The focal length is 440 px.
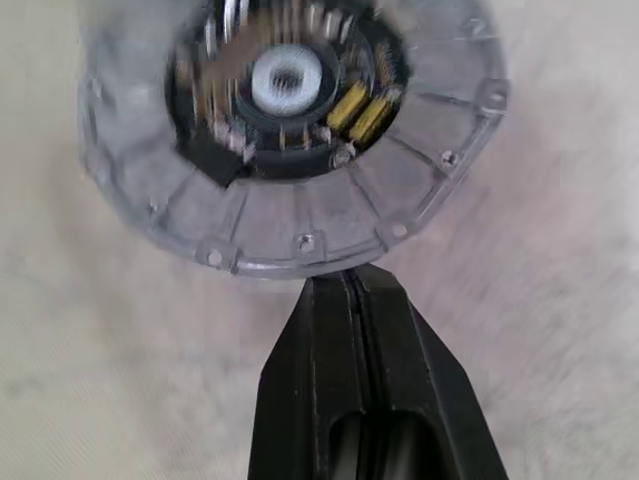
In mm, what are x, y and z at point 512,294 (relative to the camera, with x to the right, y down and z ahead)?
(56, 16, 130)

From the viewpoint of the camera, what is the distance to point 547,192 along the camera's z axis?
13.6cm

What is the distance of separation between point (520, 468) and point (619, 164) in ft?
0.313

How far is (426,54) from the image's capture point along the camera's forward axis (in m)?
0.097

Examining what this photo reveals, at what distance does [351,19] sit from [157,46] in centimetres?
4.5

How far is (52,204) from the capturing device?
139 mm

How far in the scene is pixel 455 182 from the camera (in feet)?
0.299

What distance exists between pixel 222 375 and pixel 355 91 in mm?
86

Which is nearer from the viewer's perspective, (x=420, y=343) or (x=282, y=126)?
(x=420, y=343)

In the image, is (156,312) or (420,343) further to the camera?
(156,312)

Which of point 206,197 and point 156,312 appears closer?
point 206,197

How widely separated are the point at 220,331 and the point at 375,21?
93 millimetres

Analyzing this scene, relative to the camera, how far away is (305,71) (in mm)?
105

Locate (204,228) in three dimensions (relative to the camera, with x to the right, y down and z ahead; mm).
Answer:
(-24, -2, 92)

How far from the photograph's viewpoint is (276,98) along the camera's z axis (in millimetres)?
104

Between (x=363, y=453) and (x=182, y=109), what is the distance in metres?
0.080

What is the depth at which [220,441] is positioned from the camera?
4.88 inches

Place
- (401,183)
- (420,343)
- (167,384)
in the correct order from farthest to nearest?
(167,384)
(401,183)
(420,343)

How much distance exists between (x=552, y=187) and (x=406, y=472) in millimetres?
107

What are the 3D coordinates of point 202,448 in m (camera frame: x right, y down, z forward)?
(-0.033, 0.059, 0.124)

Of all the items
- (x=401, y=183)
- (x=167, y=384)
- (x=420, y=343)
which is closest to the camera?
(x=420, y=343)

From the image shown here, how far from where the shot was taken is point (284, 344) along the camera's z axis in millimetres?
70

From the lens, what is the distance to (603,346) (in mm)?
125
